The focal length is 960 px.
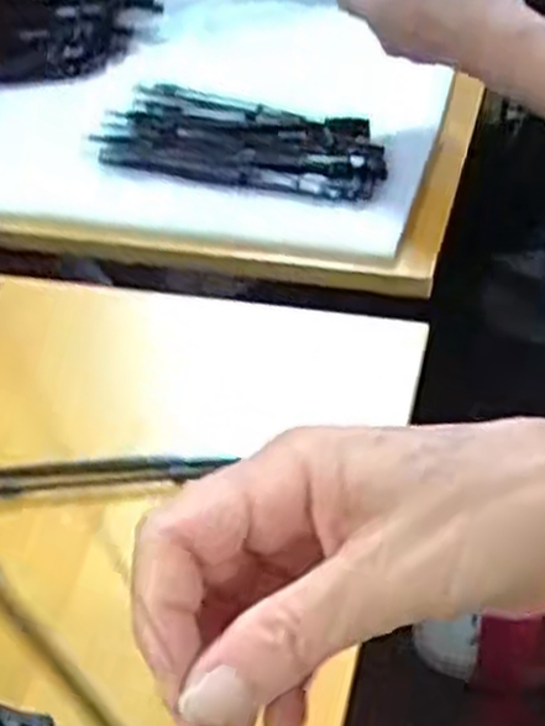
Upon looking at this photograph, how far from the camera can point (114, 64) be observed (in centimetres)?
76.9

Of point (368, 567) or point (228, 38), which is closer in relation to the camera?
point (368, 567)

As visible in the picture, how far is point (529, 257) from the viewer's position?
661 mm

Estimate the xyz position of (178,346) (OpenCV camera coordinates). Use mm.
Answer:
(-53, -8, 546)

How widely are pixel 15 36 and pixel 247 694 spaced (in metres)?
0.747

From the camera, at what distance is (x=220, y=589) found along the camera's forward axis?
0.256 meters

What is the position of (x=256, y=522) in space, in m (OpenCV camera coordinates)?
(-0.004, 0.041, 0.241)

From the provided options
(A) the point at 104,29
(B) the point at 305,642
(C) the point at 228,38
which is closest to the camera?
(B) the point at 305,642

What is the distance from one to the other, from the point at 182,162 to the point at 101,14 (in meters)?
0.211

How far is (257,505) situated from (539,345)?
424mm

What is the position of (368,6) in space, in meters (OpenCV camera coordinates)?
(0.061, -0.221, 0.636)

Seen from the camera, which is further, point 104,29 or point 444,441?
point 104,29

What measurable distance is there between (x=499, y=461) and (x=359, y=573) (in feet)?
0.144

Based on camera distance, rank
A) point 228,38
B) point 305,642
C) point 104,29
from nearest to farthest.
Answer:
point 305,642 < point 104,29 < point 228,38

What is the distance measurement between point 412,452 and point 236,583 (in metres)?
0.062

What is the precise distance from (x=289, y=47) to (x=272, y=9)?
0.038 meters

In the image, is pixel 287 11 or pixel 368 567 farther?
pixel 287 11

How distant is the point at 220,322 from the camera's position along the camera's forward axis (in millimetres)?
529

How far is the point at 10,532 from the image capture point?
41.0 cm

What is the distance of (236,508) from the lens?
0.239 meters

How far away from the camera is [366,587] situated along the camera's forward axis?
225 millimetres

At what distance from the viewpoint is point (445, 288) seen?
0.627 metres

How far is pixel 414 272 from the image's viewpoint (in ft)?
1.929
